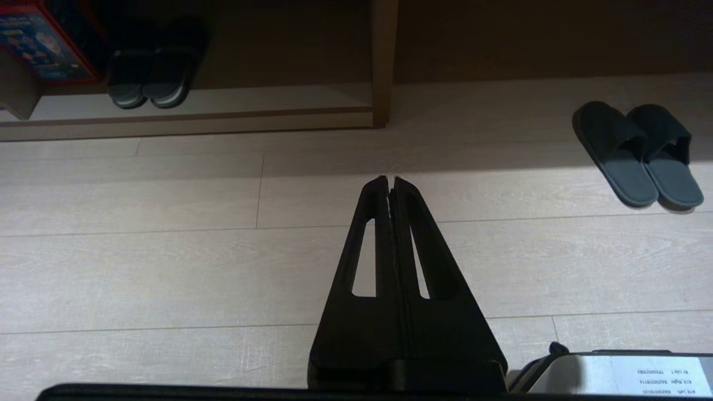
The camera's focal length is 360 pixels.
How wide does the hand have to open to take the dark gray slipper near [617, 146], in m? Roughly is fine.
0.12
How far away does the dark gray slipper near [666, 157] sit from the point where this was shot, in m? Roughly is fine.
0.80
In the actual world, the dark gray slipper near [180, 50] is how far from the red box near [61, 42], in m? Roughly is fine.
0.23
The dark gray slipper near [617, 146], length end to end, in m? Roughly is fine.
0.27
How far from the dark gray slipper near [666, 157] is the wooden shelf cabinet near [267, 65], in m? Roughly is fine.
0.94
